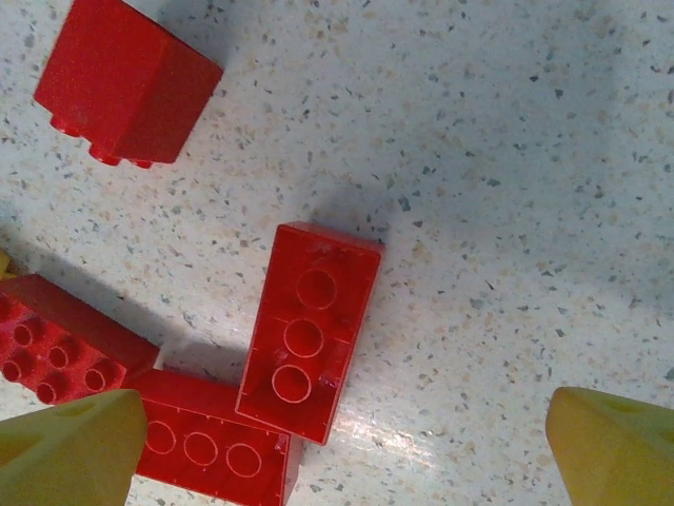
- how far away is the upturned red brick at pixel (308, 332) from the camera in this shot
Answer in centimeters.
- 12.6 cm
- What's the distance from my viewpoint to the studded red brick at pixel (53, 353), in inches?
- 5.8 in
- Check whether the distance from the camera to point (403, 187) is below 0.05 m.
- No
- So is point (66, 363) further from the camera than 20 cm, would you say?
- No
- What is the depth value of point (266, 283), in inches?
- 4.9 in
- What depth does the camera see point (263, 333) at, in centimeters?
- 12.7 cm
